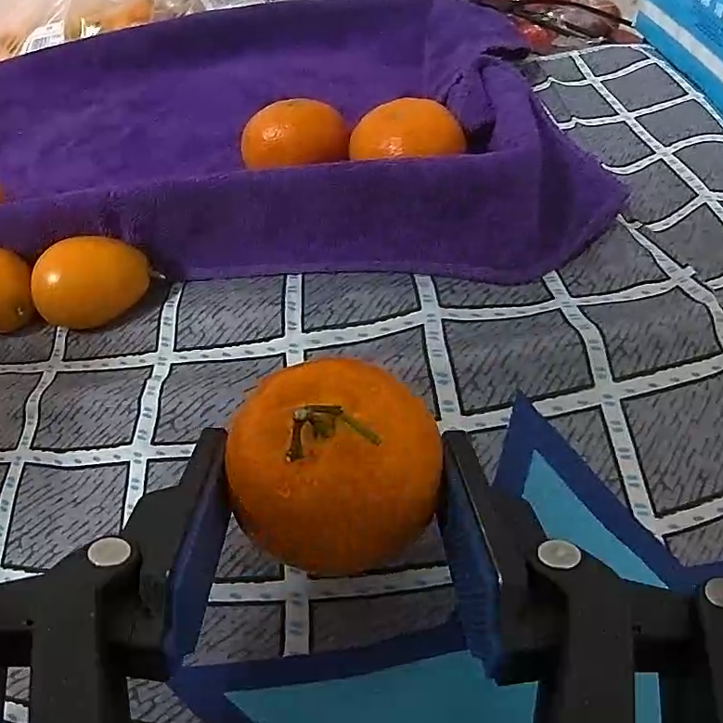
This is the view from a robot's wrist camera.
Going by the picture, should the tray @ (175, 106) be shifted left or right to make it more off-centre? Answer in JSON.
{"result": "left"}
Splitting the image down the middle, would the left piece hold more or less of the tray @ (175, 106) than the right piece? Answer in JSON.
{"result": "more"}
